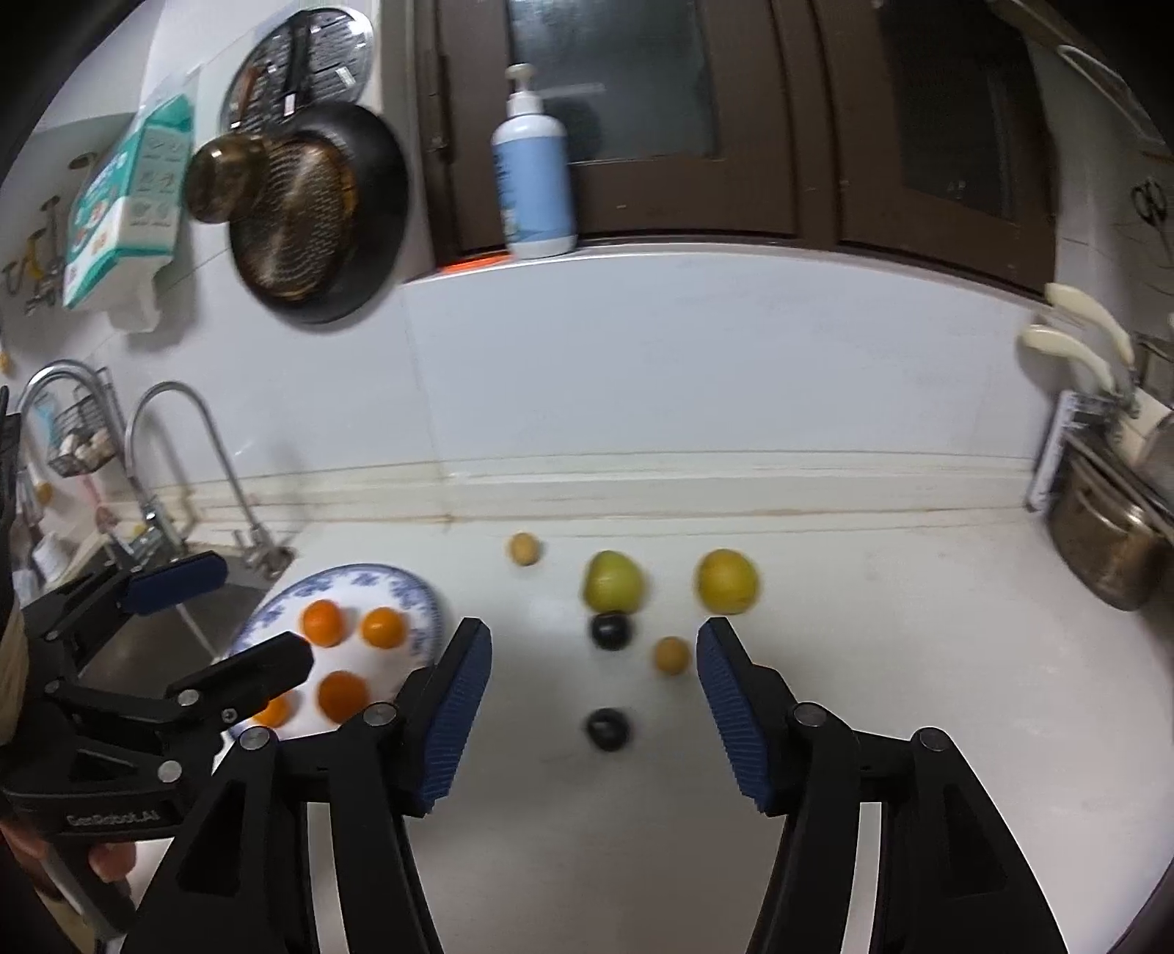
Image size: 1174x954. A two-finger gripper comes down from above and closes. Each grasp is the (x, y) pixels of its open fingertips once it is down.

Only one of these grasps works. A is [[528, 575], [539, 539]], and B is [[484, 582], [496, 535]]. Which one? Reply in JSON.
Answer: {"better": "A", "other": "misses"}

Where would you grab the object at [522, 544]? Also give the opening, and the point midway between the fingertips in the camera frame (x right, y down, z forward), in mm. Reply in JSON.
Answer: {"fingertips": [[491, 555], [561, 552]], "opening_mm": 64, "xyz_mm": [-61, 45, 402]}

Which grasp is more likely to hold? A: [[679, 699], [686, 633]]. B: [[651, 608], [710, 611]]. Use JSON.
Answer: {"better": "A", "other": "misses"}

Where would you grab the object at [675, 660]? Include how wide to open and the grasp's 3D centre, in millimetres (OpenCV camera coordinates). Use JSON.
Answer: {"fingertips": [[638, 662], [704, 665]], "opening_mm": 45, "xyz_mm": [52, 108, 290]}

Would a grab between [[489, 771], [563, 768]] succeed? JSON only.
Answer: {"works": false, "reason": "misses"}

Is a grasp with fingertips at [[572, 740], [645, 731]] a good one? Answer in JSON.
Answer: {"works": true}

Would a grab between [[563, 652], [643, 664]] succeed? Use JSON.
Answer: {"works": false, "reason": "slips"}

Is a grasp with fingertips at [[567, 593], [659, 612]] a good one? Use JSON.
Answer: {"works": true}

